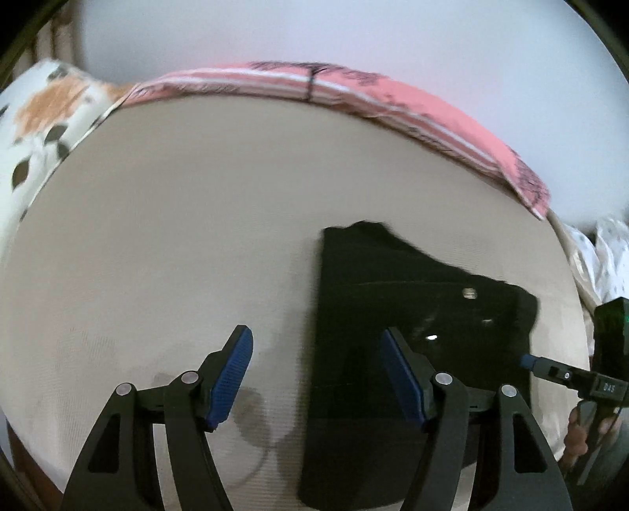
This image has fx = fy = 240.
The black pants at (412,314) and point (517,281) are 27.4 cm apart.
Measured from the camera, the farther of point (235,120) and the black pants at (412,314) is point (235,120).
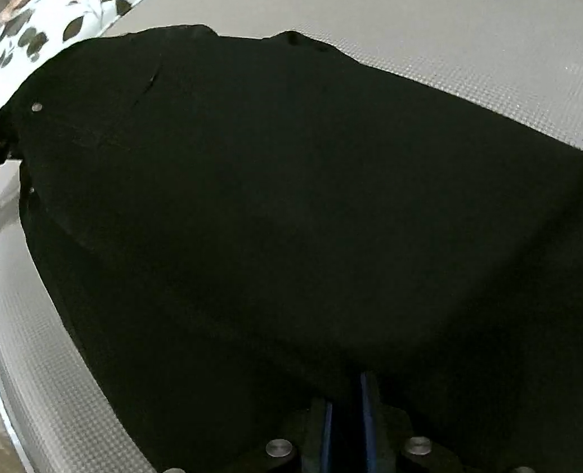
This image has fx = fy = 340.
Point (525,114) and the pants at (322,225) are 12.2 cm apart.
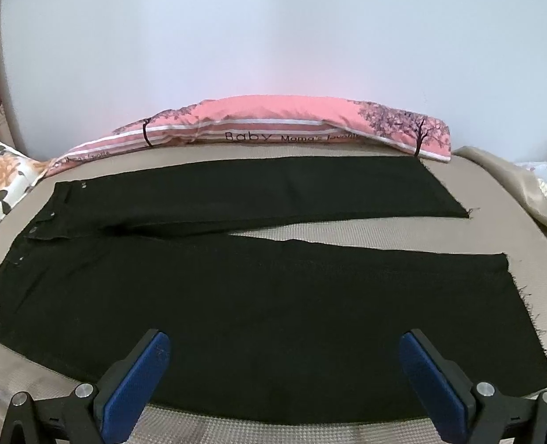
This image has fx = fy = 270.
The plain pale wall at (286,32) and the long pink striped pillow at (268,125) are 28.0 cm apart.
